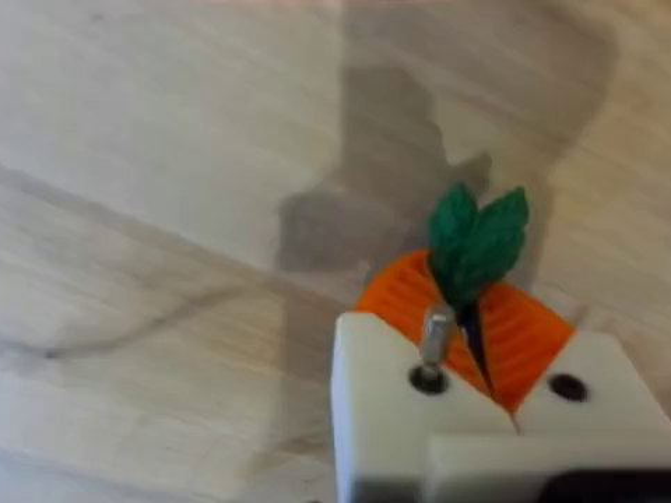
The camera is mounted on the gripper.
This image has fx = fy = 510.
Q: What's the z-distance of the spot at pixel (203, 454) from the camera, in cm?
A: I'd say 25.2 cm.
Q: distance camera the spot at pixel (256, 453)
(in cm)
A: I'd say 25.6 cm.
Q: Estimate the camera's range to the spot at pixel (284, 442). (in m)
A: 0.254 m from the camera.
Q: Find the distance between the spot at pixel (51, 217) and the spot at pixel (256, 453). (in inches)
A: approx 5.9 in
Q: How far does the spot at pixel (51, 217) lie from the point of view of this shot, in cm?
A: 18.0 cm.
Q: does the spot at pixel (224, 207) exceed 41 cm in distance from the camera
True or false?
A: False
